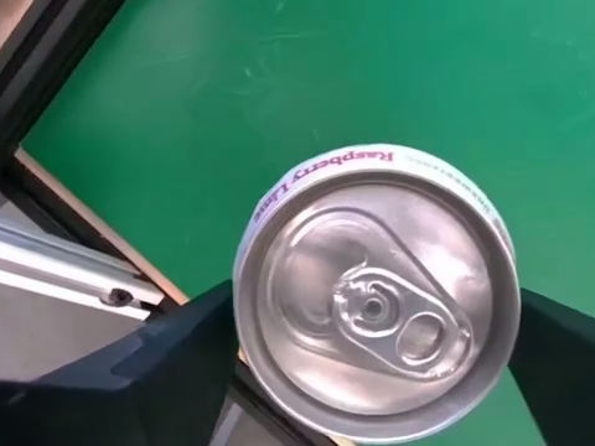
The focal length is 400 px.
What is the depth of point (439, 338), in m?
0.09
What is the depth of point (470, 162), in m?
0.19
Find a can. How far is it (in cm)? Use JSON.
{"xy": [376, 280], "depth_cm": 8.7}
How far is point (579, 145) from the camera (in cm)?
18.4
